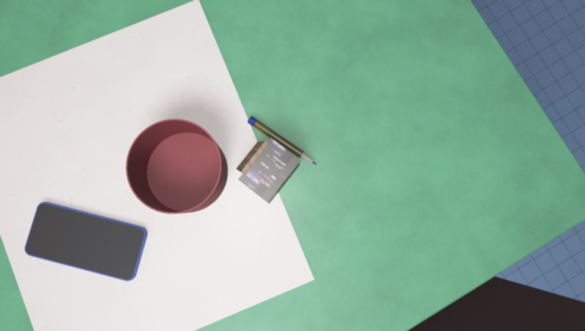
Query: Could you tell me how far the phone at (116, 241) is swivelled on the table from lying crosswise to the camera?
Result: 14 deg
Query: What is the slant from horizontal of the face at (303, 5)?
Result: 0 deg
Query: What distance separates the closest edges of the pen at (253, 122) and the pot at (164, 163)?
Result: 4.7cm
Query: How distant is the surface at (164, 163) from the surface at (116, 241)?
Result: 11.4cm
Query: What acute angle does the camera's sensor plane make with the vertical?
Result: 84 deg
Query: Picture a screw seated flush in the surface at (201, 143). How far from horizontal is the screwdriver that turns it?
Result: 90 deg
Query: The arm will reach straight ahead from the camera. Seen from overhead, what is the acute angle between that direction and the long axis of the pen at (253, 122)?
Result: 56 deg
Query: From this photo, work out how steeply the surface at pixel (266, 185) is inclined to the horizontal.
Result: 0 deg
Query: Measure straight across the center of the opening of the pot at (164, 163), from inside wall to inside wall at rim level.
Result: 10.5cm
